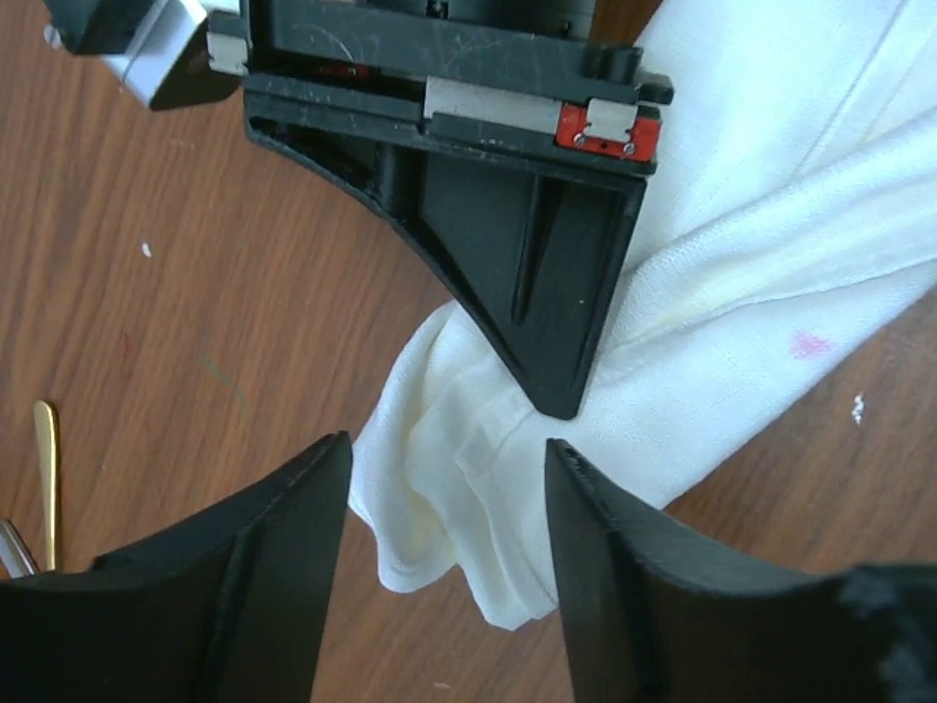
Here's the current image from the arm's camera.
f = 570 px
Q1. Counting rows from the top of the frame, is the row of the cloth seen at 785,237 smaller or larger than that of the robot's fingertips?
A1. Smaller

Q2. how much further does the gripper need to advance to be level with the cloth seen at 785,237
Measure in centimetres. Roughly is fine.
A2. 4

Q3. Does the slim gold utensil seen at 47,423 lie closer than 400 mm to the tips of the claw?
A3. Yes

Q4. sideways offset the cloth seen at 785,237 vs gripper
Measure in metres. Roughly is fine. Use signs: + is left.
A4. -0.09

